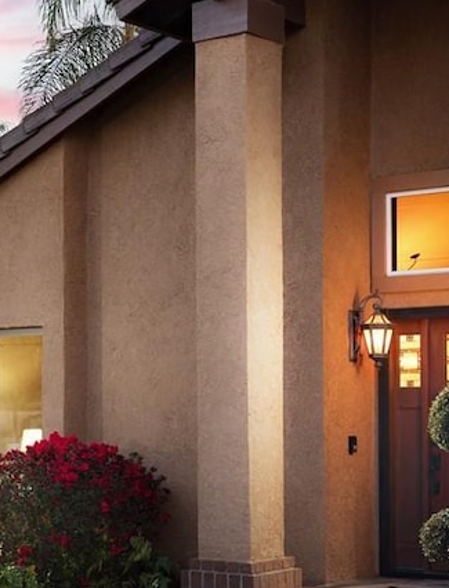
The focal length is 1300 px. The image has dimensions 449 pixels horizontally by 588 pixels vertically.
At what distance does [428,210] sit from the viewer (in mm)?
12284

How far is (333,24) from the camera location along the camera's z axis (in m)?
12.1

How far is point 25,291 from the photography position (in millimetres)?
13551

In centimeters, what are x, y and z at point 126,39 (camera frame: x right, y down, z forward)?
(-187, -487, 2477)

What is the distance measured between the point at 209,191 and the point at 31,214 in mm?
2734

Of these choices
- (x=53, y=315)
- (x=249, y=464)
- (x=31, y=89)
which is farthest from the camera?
(x=31, y=89)

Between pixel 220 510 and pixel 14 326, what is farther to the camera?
pixel 14 326

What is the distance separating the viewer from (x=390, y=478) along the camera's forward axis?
12.5 meters

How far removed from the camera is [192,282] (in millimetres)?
12485

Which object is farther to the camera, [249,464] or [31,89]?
[31,89]

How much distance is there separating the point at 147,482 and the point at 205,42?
13.4 ft

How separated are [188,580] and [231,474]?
101 cm

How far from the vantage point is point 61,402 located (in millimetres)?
13089

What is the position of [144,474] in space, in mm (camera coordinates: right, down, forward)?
(-750, 1688, 12190)

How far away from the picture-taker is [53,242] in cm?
1329

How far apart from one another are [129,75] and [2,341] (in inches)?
135

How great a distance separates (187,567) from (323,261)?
10.6 ft

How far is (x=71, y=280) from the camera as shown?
43.4ft

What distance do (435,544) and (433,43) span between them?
5412 mm

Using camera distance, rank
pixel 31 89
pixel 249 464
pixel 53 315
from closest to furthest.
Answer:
pixel 249 464
pixel 53 315
pixel 31 89

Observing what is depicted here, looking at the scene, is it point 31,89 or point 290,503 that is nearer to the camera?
point 290,503

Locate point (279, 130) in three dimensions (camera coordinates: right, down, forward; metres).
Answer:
(0.51, -1.50, 11.86)

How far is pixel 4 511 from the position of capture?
11860 millimetres
